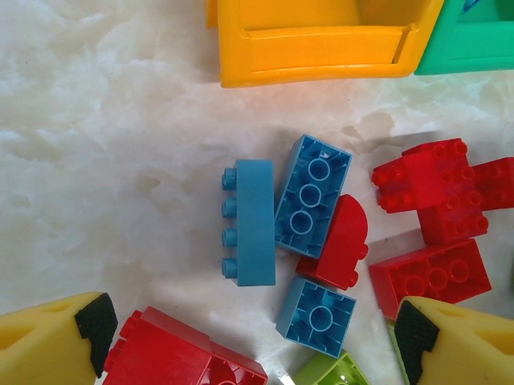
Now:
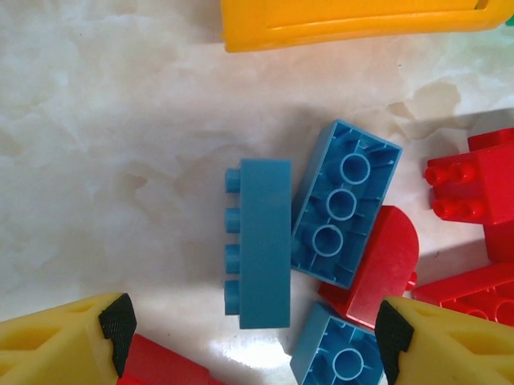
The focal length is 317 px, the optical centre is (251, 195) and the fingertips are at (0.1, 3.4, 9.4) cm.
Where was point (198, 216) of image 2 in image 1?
[200, 209]
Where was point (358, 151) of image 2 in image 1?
[321, 158]
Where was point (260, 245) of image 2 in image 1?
[252, 222]
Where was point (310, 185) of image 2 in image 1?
[286, 182]
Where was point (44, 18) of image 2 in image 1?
[84, 61]
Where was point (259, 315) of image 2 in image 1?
[252, 276]
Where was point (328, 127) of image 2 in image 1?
[298, 141]
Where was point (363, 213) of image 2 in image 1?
[327, 204]
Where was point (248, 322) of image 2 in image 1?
[244, 280]
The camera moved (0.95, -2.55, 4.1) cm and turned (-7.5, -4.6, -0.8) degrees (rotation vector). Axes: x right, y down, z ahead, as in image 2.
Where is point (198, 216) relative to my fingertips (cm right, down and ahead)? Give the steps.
Same point in image 1: (200, 209)
Lens distortion: small
Without the rotation = (200, 209) rotated by (7.5, 4.6, 0.8) degrees = (226, 167)
Parallax in y = 167 - 216 = -49 px
Pixels from centre = 167 - 195 = -28 px
Depth = (focal length × move down - pixels from centre × move ahead) / parallax = (317 × (-2.55) - (-28) × 4.1) / (-49) = (-808.35 - (-114.8)) / (-49) = -693.55 / (-49) = 14.2 cm
Right of the camera = (x - centre x) × depth / focal length = (198 - 251) × 14.2 / 317 = -2.4 cm
Down from the camera = (y - centre y) × depth / focal length = (216 - 195) × 14.2 / 317 = 0.9 cm
Offset = (right, down, depth) - fingertips = (-2.4, 0.9, 14.2) - (0.1, 3.4, 9.4) = (-2.5, -2.5, 4.8) cm
Is that point where the fingertips would close? no
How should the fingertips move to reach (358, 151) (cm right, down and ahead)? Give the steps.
Same point in image 1: (321, 158)
Lens distortion: small
Without the rotation = (321, 158) rotated by (7.5, 4.6, 0.8) degrees = (351, 115)
Parallax in y = 115 - 151 = -36 px
Pixels from centre = 115 - 195 = -80 px
Depth = (focal length × move down - pixels from centre × move ahead) / parallax = (317 × (-2.55) - (-80) × 4.1) / (-36) = (-808.35 - (-328)) / (-36) = -480.35 / (-36) = 13.3 cm
Right of the camera = (x - centre x) × depth / focal length = (358 - 251) × 13.3 / 317 = 4.5 cm
Down from the camera = (y - centre y) × depth / focal length = (151 - 195) × 13.3 / 317 = -1.8 cm
Offset = (right, down, depth) - fingertips = (4.5, -1.8, 13.3) - (0.1, 3.4, 9.4) = (4.4, -5.2, 3.9) cm
Is that point where the fingertips would close? no
